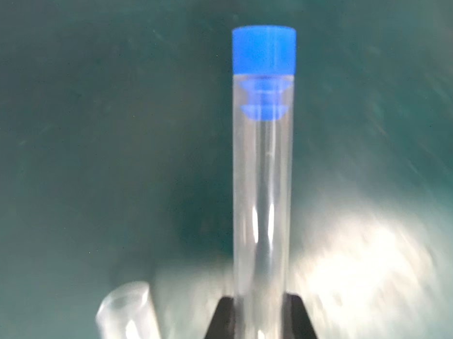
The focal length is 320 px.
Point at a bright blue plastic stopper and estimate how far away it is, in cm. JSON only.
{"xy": [261, 45], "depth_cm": 8.0}
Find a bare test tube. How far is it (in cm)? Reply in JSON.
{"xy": [126, 318], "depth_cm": 11.1}
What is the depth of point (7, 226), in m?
0.105
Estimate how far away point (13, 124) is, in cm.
10.1
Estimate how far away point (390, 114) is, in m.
0.105
